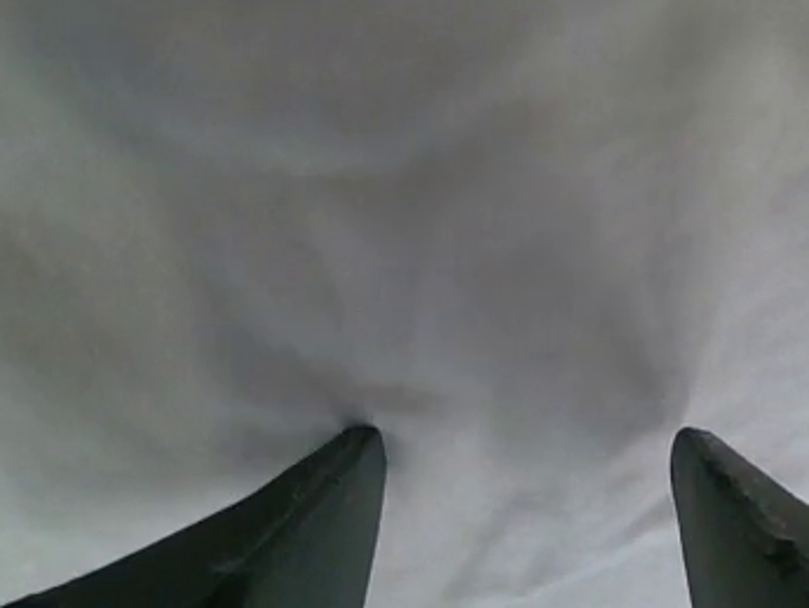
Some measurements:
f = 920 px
The distance from the fingertips to the cloth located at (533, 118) is 2.2 inches.
